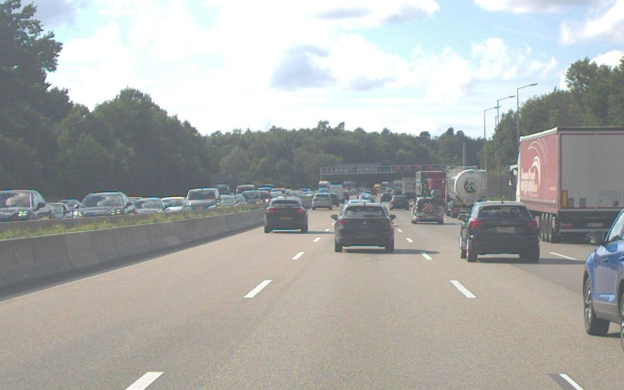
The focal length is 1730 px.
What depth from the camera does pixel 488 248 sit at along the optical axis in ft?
138

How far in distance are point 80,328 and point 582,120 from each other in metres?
38.2

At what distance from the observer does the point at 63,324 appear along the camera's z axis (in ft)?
68.9

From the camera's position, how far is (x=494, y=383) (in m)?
14.5

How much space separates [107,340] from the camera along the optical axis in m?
18.6

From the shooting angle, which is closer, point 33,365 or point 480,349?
point 33,365

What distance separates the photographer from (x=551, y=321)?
70.8ft

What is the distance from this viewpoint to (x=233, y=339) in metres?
18.8

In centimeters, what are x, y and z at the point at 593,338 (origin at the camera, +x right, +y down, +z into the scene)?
(310, 157, 1901)

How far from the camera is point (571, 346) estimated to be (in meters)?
18.1

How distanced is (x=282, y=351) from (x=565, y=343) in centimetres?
309

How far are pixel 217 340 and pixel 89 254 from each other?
18.9 m

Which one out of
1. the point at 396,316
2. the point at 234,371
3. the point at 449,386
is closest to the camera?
the point at 449,386

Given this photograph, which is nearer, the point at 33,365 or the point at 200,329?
the point at 33,365

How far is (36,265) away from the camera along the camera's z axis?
31492 mm

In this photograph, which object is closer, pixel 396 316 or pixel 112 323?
pixel 112 323

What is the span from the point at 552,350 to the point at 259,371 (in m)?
3.61

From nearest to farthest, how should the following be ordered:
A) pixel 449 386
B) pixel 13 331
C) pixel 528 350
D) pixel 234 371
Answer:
1. pixel 449 386
2. pixel 234 371
3. pixel 528 350
4. pixel 13 331

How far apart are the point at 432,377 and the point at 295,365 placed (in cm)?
158

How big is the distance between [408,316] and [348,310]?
137cm

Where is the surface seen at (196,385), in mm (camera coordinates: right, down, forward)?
(-947, 1554, 14265)

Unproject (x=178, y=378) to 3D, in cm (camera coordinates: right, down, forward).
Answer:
(-114, 156, 1485)

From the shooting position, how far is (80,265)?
3519 centimetres
